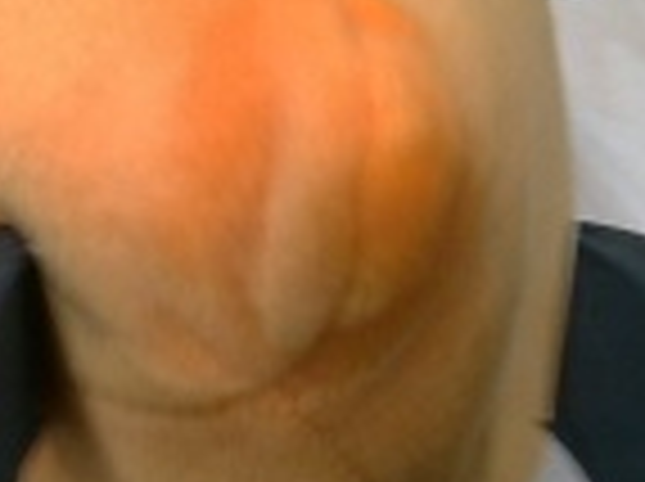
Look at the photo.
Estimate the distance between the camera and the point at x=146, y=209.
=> 3.8 inches
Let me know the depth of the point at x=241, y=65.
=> 3.8 inches
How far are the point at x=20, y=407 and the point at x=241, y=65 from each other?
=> 1.6 inches
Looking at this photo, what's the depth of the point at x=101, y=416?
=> 3.6 inches
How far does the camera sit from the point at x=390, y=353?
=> 3.8 inches
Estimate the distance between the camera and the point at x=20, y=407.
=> 3.4 inches
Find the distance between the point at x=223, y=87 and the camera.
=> 3.8 inches
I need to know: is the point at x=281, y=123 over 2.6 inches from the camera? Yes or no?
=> Yes
